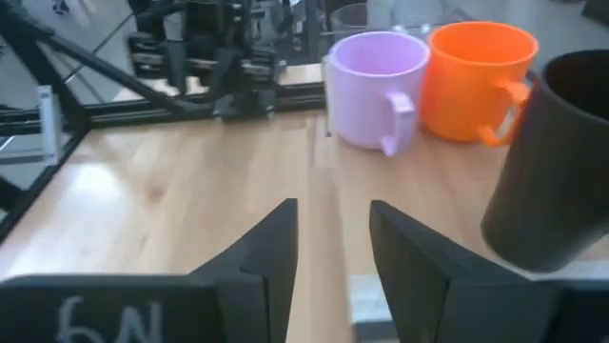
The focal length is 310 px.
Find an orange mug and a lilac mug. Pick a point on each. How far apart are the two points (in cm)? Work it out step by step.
Orange mug: at (482, 50), depth ≈ 29.4 cm
Lilac mug: at (377, 60), depth ≈ 30.9 cm
Difference in the image plane ≈ 9.9 cm
Depth difference = 30.9 - 29.4 = 1.5 cm
Straight-line distance = √(difference in the image plane² + depth difference²) = √(9.9² + 1.5²) = 10.0 cm
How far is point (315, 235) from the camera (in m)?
0.42
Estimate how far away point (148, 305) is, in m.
0.03
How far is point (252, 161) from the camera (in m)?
0.53
